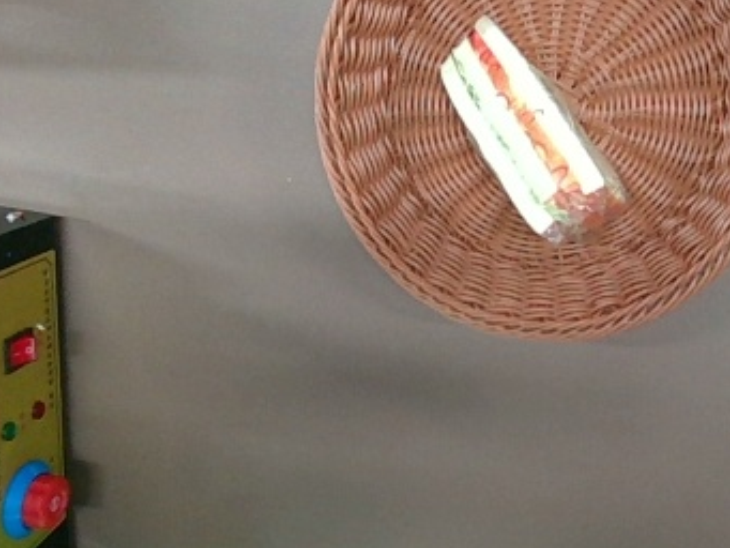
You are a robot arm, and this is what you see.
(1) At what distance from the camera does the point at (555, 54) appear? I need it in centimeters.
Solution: approximately 52.7 cm
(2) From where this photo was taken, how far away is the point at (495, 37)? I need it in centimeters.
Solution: approximately 50.3 cm
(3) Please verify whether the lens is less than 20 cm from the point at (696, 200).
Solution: no
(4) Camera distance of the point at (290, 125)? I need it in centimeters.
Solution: approximately 59.6 cm
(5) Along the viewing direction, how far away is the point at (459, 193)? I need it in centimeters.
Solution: approximately 56.9 cm
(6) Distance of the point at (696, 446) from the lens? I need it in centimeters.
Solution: approximately 59.0 cm
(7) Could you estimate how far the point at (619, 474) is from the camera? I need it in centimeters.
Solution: approximately 60.9 cm
